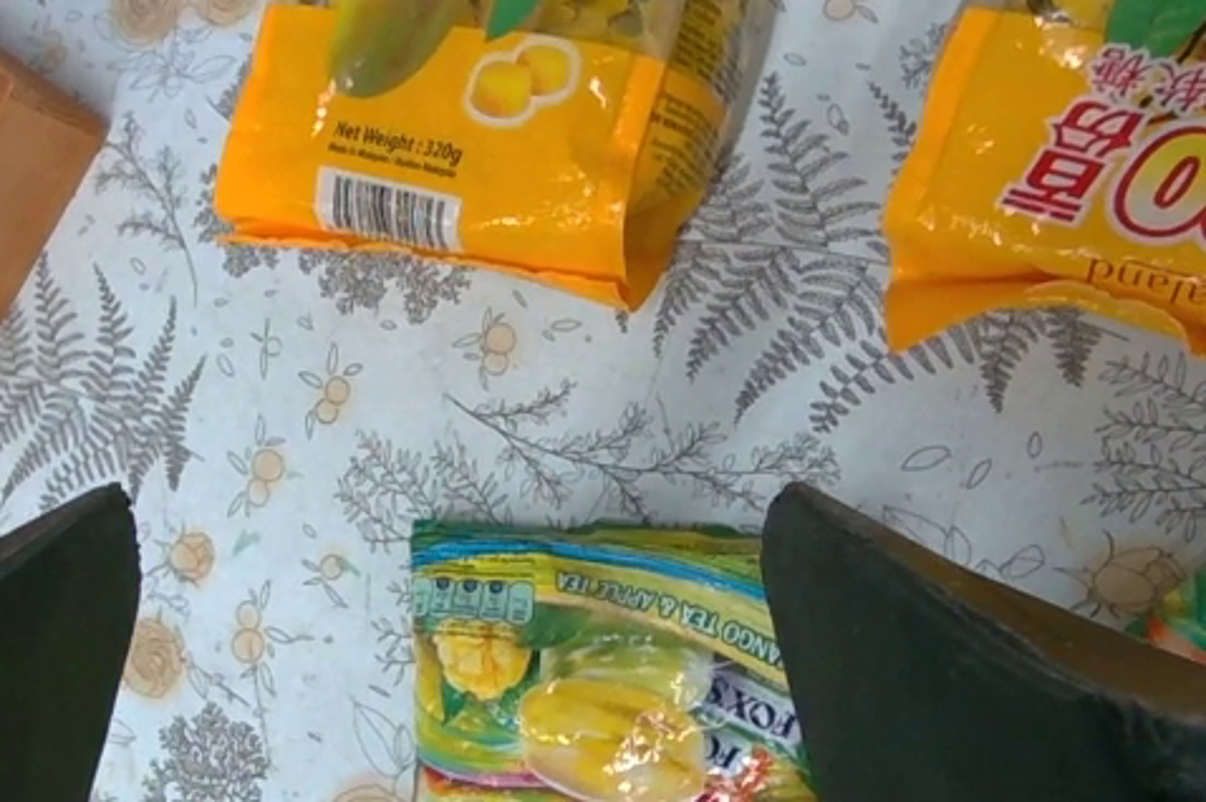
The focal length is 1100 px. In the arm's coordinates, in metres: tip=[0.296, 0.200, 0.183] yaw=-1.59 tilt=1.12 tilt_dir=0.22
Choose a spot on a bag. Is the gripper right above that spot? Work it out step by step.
Bag: at (513, 36)
Where the gripper would land: (716, 539)
Error right in the picture: about -0.035 m
Error up in the picture: about 0.129 m
Picture right, in the arm's axes = (cos(yaw), sin(yaw)) = (cos(-1.59), sin(-1.59)) = (-0.019, -1.000)
Picture up, in the arm's axes = (-sin(yaw), cos(yaw)) = (1.000, -0.019)
Move = error right * picture right + error up * picture up = -0.035 * (-0.019, -1.000) + 0.129 * (1.000, -0.019) = (0.130, 0.033) m
Target = tip + move = (0.296, 0.200) + (0.130, 0.033) = (0.426, 0.233) m
Distance to move = sqrt(0.130^2 + 0.033^2) = 0.134 m
Lined up (within 0.02 m)? 0.134 >= 0.02, so no
